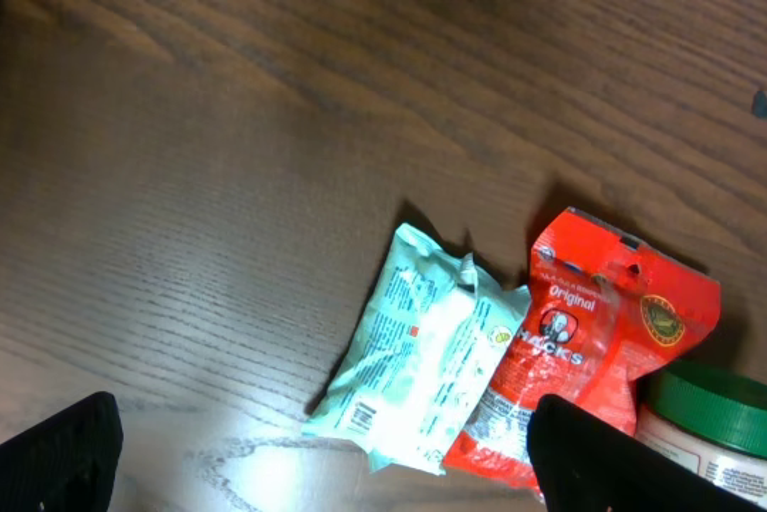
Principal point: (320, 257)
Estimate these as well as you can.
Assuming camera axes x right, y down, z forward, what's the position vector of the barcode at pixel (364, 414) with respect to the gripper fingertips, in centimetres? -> (2.4, 5.2, 15.6)
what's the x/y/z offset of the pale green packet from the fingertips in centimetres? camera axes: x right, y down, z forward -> (6.3, -0.2, 14.2)
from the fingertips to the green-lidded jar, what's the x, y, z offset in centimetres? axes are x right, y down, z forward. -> (19.2, 4.8, 13.2)
